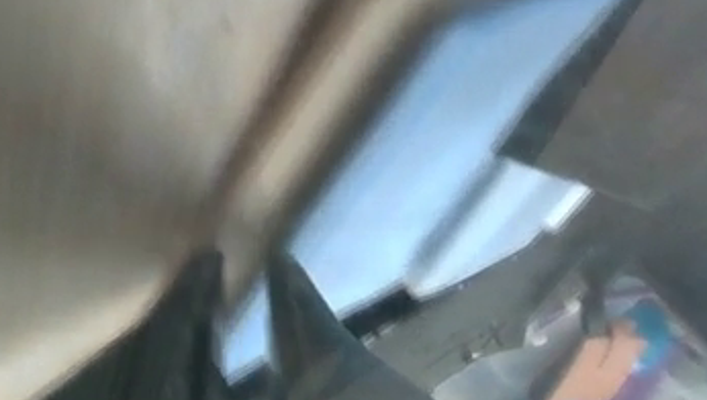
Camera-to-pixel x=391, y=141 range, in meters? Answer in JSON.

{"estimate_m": 0.143}

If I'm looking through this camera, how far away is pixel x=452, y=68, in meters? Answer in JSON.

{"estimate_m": 0.138}

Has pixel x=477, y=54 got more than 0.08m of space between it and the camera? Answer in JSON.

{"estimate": true}

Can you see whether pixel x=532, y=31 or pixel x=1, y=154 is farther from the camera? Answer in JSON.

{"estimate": "pixel x=532, y=31"}

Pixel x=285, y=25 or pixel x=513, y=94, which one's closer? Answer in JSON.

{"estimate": "pixel x=285, y=25"}

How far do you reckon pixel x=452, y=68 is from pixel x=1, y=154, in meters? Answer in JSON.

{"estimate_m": 0.071}

